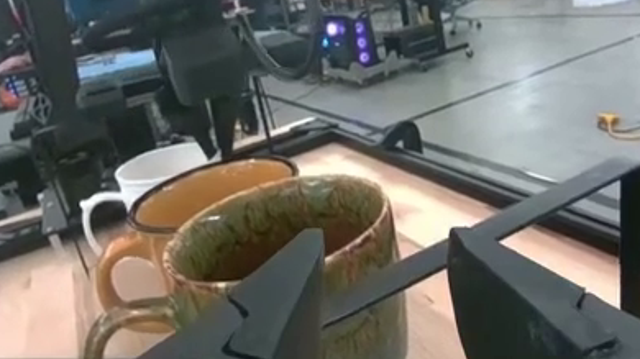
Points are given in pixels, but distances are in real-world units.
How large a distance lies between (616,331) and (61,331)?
529mm

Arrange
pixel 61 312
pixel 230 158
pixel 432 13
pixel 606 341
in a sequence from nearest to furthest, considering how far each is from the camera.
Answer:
pixel 606 341
pixel 230 158
pixel 61 312
pixel 432 13

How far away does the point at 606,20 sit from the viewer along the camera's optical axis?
4.995 metres

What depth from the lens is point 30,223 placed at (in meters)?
0.746

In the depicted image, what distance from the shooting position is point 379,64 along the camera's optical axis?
4966mm

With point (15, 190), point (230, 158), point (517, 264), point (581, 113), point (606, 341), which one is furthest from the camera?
point (581, 113)

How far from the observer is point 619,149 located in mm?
2684

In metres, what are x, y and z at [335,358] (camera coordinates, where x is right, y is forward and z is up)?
(0.007, 0.226, -0.074)

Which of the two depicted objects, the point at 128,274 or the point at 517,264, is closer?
the point at 517,264

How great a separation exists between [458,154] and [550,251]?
8.722 feet

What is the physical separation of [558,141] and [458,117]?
0.815 meters

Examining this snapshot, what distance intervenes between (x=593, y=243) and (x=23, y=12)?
59.2 centimetres

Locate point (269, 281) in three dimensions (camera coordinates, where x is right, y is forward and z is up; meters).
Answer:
(-0.007, 0.081, -0.015)

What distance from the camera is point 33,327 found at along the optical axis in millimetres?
521

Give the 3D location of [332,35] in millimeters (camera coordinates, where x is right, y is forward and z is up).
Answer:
(124, 5129, 1409)

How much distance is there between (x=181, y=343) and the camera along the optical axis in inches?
2.48

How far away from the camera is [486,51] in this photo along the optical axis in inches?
198.20

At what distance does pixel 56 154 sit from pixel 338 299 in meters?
0.629

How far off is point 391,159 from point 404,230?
7.29 inches

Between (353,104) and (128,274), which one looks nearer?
(128,274)

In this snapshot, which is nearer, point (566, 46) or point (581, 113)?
point (581, 113)

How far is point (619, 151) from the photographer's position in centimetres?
266.5

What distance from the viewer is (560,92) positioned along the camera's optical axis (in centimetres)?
361.5
